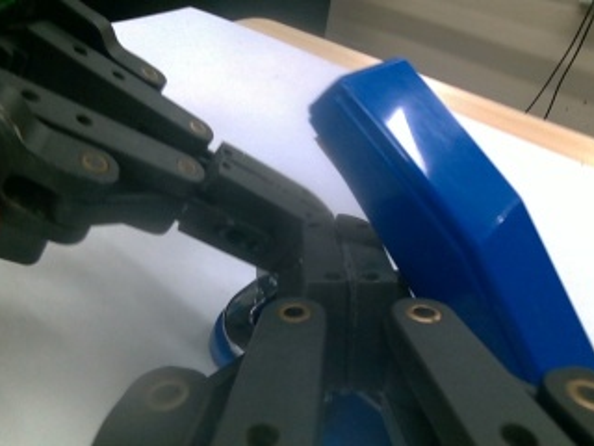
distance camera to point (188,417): 0.049 meters
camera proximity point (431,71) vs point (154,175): point (154,175)
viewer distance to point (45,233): 0.080 meters
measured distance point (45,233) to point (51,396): 0.071 meters
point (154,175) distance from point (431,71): 1.411 meters
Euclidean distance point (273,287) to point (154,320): 0.046 meters
